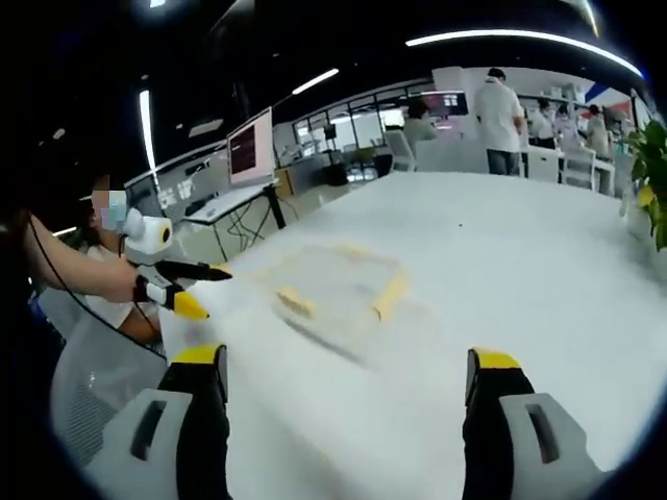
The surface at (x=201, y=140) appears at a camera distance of 4008mm.
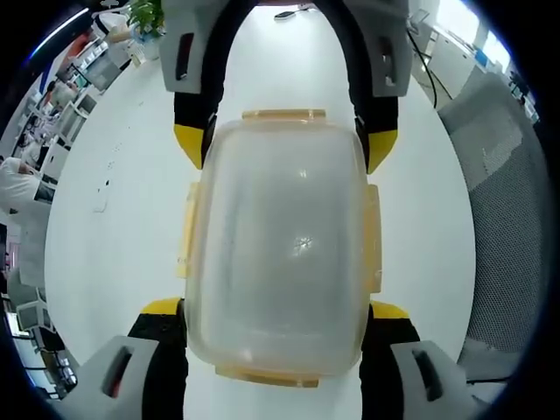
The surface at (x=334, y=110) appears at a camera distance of 204mm.
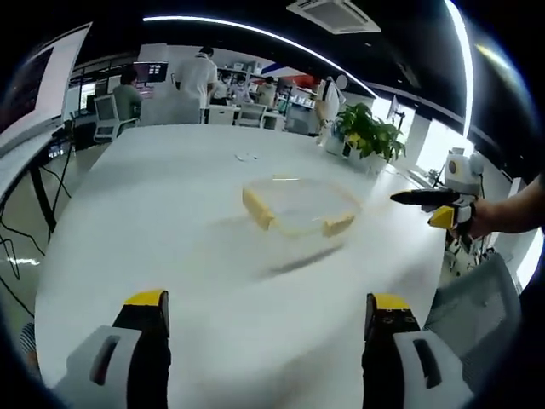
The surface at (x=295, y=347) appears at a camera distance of 138mm.
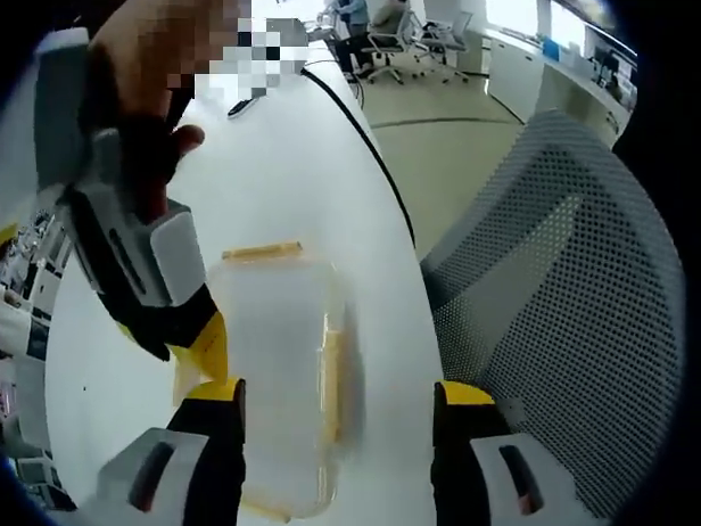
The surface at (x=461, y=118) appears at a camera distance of 1703mm.
